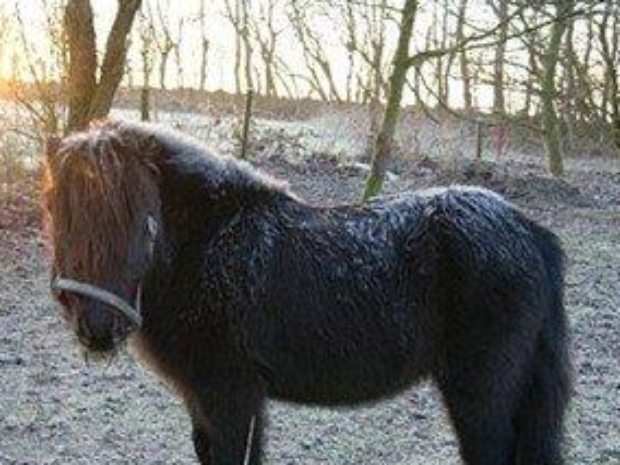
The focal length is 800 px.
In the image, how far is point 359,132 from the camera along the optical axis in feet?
77.7

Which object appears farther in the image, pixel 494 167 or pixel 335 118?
pixel 335 118

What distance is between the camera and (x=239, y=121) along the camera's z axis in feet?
66.7

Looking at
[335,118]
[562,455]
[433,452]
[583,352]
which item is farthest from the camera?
[335,118]

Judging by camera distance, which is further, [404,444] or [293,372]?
[404,444]

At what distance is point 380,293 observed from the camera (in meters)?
3.56

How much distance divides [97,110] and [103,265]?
9.08 m

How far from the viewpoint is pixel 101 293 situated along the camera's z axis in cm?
310

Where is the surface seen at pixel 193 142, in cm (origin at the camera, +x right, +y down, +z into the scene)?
(-54, -40, 373)

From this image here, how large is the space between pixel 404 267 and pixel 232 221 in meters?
0.80

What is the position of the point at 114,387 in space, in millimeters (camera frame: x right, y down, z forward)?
(-1491, 1178, 5928)

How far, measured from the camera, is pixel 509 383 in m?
3.60

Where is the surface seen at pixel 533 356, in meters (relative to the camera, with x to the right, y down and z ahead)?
(1.04, 0.58, 3.71)

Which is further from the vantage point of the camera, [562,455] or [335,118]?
[335,118]

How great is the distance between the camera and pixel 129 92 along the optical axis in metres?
33.3

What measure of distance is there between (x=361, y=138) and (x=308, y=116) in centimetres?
940

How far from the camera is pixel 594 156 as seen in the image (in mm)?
27330

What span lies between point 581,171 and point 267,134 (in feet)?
27.4

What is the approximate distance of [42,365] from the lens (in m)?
6.34

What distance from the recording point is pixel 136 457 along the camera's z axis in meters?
4.73

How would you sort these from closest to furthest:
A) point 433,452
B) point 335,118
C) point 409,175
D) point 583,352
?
point 433,452
point 583,352
point 409,175
point 335,118

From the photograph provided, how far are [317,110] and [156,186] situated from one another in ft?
96.2

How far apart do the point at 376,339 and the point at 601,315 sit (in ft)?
18.3
